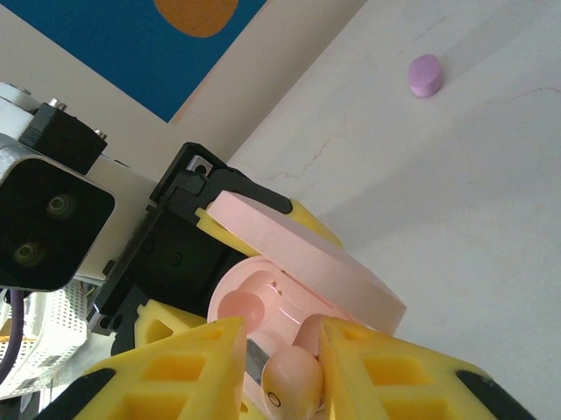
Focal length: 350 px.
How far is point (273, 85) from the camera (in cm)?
73.2
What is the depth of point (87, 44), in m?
0.555
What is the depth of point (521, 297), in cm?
30.4
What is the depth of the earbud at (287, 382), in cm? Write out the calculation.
Real span ~ 1.5 cm
Opposite edges: (261, 382), (323, 382)
Span in pixels = 323 - 261 = 62 px
Distance from the camera = focal length * real span / span in pixels = 350 * 1.5 / 62 = 8.5 cm
